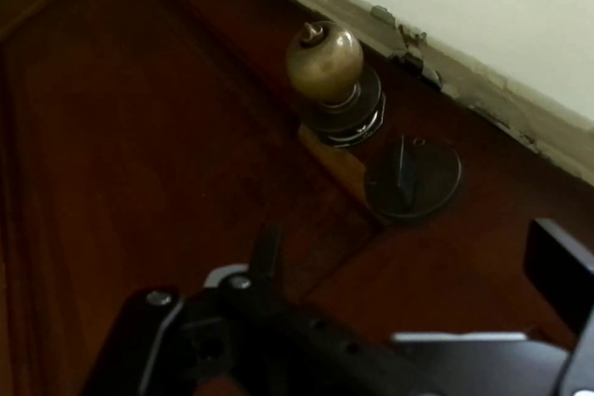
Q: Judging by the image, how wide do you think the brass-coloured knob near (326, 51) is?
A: 5.1 centimeters
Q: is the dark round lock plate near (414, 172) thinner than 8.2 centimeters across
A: Yes
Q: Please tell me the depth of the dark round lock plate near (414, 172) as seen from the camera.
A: 28.8 centimeters
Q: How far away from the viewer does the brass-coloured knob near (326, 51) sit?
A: 28.9 centimeters
